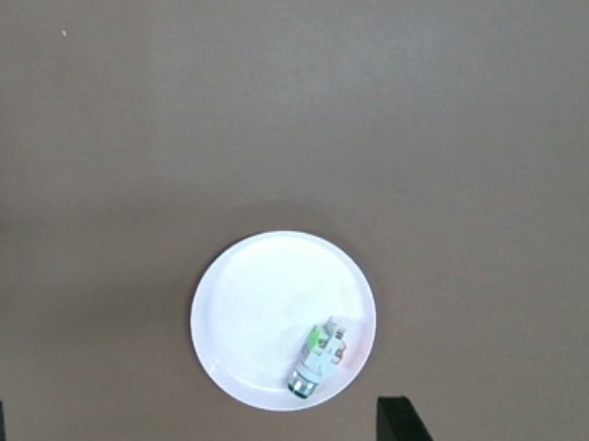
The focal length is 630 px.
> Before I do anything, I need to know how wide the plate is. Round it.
18 cm
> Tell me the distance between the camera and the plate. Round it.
63 cm
